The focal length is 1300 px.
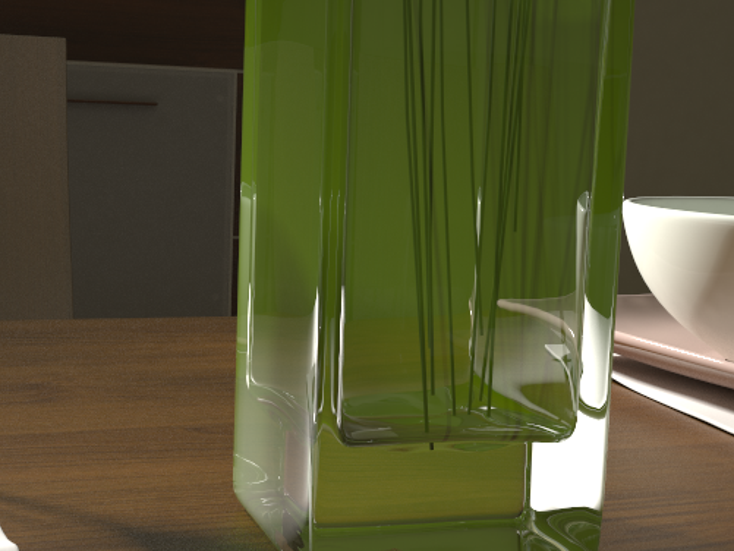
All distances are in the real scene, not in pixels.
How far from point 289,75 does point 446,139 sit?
0.21ft

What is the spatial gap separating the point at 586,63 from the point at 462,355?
11 centimetres

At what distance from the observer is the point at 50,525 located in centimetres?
50

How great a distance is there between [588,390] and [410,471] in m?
0.07

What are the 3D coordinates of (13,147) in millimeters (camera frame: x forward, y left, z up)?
(1332, 360, 131)

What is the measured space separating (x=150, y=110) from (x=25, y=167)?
4.76 ft

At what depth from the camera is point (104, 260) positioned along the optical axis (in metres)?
2.77

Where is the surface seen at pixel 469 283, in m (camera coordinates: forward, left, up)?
(0.44, -0.03, 0.00)

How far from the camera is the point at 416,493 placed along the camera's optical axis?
439 millimetres

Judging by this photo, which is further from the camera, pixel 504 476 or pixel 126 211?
pixel 126 211

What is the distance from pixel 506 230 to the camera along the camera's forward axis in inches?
17.2

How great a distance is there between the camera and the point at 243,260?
0.51m

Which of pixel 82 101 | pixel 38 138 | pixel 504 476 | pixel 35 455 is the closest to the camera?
pixel 504 476

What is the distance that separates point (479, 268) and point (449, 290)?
0.04ft

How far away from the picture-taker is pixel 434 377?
1.43 feet

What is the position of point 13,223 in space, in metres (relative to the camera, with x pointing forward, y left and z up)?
(1.32, 0.36, 0.05)

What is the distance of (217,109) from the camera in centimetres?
281

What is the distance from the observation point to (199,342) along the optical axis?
902 mm

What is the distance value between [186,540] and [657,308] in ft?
1.75

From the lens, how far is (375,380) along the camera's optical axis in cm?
43

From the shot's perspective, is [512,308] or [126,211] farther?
[126,211]

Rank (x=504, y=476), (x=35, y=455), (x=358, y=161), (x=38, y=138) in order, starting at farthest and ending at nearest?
(x=38, y=138) > (x=35, y=455) > (x=504, y=476) > (x=358, y=161)

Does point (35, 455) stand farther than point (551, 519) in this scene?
Yes
